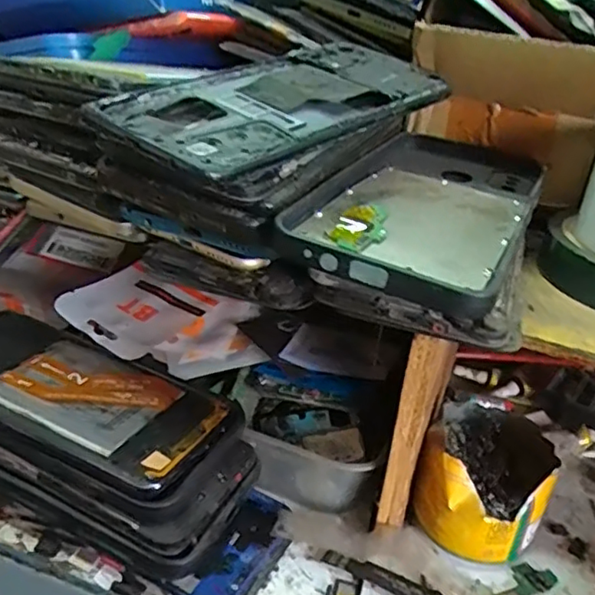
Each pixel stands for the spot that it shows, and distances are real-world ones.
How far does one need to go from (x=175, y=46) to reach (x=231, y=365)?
191 mm

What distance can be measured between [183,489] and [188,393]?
6.1cm

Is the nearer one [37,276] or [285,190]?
[285,190]

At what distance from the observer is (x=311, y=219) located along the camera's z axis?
22.8cm

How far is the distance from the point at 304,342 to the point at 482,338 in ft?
0.50

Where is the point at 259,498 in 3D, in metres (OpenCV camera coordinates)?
(-0.021, 0.111, 0.332)

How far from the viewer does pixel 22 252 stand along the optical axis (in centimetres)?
46.5

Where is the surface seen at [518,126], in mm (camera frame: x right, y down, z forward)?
(115, -89, 312)

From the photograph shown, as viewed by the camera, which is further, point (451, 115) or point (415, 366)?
point (451, 115)

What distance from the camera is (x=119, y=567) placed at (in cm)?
28.8

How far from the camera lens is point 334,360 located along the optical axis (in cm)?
34.0

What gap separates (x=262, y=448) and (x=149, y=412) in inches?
2.61

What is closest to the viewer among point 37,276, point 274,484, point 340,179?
point 340,179

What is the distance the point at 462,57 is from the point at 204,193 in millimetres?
160

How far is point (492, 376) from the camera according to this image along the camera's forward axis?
45.8 centimetres

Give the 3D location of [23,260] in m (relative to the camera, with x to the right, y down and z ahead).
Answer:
(-0.212, -0.029, 0.463)

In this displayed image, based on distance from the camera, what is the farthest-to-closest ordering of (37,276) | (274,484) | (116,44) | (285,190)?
(37,276)
(274,484)
(116,44)
(285,190)

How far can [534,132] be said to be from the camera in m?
0.31

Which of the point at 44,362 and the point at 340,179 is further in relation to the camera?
the point at 44,362

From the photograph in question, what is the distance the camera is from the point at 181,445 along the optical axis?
0.915 feet

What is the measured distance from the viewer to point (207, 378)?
0.34 m

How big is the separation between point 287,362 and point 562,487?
0.19 metres

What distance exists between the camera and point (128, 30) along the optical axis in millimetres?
307
